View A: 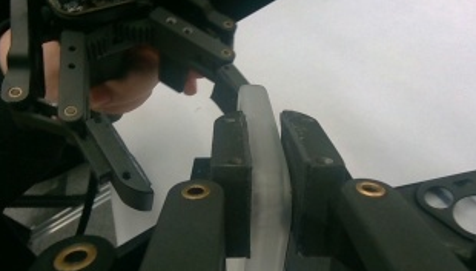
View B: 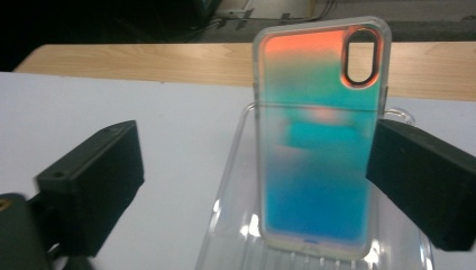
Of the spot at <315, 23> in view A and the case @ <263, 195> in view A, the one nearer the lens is the case @ <263, 195> in view A.
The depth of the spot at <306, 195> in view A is 8.1 centimetres.
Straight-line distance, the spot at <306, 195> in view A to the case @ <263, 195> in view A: 1.1 centimetres.
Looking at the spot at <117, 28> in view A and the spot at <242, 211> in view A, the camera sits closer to the spot at <242, 211> in view A.
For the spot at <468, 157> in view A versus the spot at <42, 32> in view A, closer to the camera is the spot at <42, 32> in view A.
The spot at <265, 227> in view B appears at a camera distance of 18.4 centimetres.
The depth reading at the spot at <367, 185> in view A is 7.5 centimetres.
